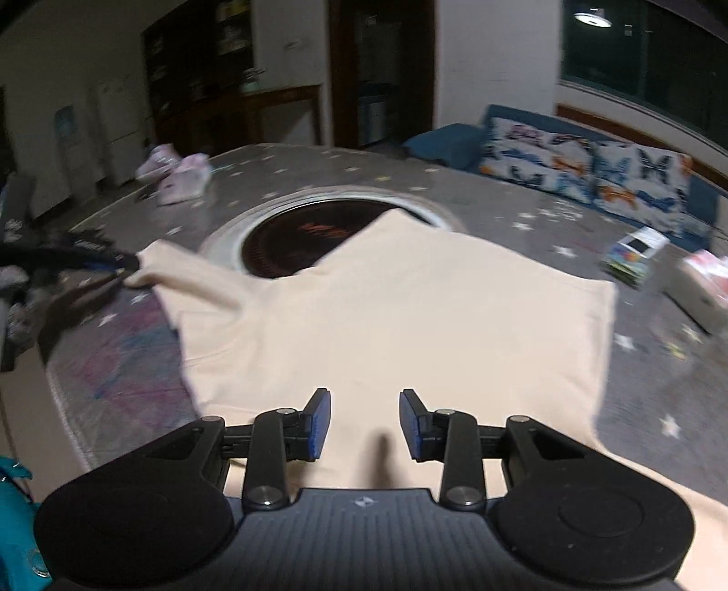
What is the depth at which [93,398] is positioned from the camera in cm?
20.3

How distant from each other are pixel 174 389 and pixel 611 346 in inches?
14.11

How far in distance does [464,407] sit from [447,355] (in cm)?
4.7

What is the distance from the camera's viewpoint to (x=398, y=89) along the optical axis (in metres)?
3.22

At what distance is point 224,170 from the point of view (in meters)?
0.64

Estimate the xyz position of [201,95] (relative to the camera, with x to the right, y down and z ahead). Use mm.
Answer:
(-1750, -2369, 2769)

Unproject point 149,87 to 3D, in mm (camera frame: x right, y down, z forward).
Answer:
(-2724, -2880, 2892)

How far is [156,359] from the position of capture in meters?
0.24

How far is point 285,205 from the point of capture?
464 millimetres

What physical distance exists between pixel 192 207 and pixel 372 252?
0.34 m

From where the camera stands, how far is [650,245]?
1.182 feet

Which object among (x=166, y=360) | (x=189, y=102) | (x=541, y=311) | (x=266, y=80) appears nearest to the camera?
(x=166, y=360)

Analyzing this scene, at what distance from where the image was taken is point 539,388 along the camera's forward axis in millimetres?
205

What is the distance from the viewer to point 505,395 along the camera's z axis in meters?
0.20

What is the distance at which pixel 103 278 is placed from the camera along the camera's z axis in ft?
1.11

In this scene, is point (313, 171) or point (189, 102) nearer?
point (313, 171)

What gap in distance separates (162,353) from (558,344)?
32.1 centimetres

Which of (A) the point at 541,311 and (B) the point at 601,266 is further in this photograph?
(B) the point at 601,266

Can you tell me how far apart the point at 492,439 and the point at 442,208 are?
0.41 m

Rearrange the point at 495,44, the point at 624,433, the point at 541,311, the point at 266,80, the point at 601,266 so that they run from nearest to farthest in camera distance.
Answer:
1. the point at 624,433
2. the point at 541,311
3. the point at 601,266
4. the point at 495,44
5. the point at 266,80

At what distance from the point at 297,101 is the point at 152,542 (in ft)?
8.70

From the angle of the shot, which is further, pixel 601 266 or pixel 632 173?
pixel 632 173

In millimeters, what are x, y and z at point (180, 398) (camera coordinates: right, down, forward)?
(-131, 60, 210)
